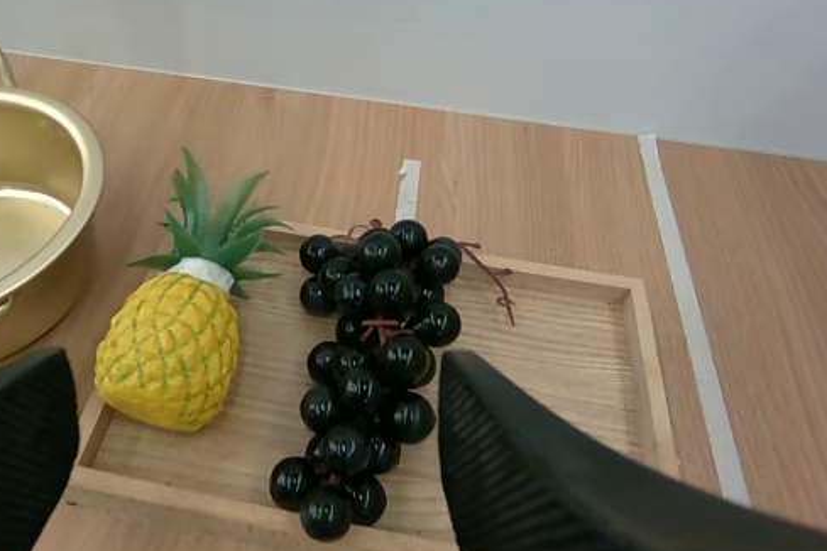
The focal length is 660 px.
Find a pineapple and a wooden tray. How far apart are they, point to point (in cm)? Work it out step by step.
Pineapple: pixel (169, 347), depth ≈ 26.9 cm
Wooden tray: pixel (580, 350), depth ≈ 33.9 cm
Difference across the image ≈ 19.6 cm
Depth difference = 33.9 − 26.9 = 7.0 cm
Distance = √(difference across the image² + depth difference²) = √(19.6² + 7.0²) = 20.8 cm
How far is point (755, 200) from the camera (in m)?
0.43
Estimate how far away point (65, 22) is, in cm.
48.3
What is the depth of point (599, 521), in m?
0.06
